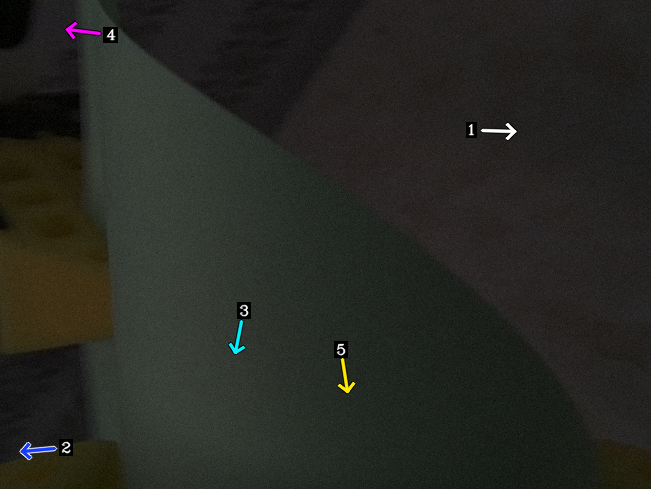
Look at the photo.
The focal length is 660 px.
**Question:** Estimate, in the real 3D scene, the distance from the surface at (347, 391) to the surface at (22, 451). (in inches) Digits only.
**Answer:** 31.9

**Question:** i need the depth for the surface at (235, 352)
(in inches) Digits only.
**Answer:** 2.7

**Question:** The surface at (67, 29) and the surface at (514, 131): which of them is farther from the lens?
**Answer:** surface at (67, 29)

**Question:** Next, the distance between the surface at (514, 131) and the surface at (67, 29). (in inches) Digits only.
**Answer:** 18.8

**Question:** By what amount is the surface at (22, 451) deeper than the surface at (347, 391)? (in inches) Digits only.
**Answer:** 27.5

